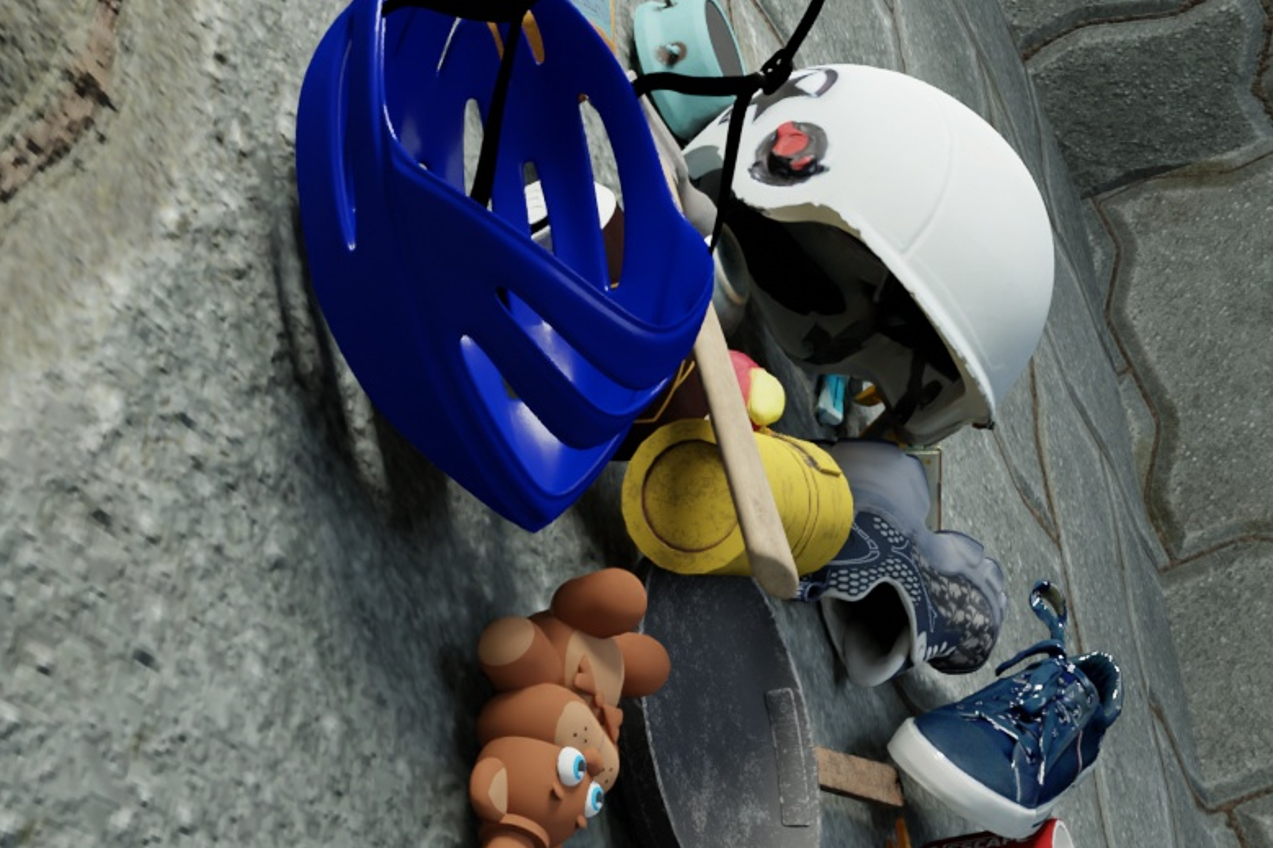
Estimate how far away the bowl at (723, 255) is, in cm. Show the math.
Edges: (603, 224), (749, 295)
Physical size ≈ 9.3 cm
Size in the image = √((749 - 603)² + (295 - 224)²) = 162 px
Focal length ≈ 1500 px
Depth = focal length · physical size / size in the image = 1500 · 9.3 / 162 = 86.1 cm
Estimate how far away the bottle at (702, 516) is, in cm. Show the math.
Edges: (620, 495), (854, 500)
Physical size ≈ 11.4 cm
Size in the image = √((854 - 620)² + (500 - 495)²) = 234 px
Depth = focal length · physical size / size in the image = 1500 · 11.4 / 234 = 73.1 cm
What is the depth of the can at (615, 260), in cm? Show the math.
Edges: (535, 181), (636, 442)
Physical size ≈ 13.1 cm
Size in the image = √((636 - 535)² + (442 - 181)²) = 280 px
Depth = focal length · physical size / size in the image = 1500 · 13.1 / 280 = 70.2 cm
